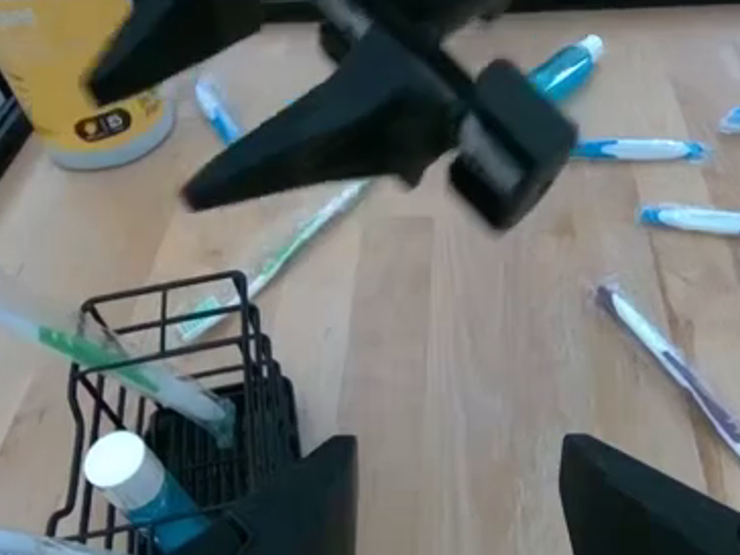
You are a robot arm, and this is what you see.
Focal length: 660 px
Supposing the image were spun a quarter turn twice, would the caddy @ <179, 409> lie to the left or right of the green-bristled toothbrush @ <25, 318>?
A) right
B) left
B) left

If a robot asked for the leftmost of the green-bristled toothbrush @ <25, 318> and the teal toothpaste tube @ <137, 484> picked the green-bristled toothbrush @ <25, 318>, did it make a mistake?
A) yes
B) no
B) no

In a sideways sweep starting at the far left edge of the camera view, does the gripper line up with the caddy @ <179, 409> after or before its current spot?
A) before
B) after
A) before

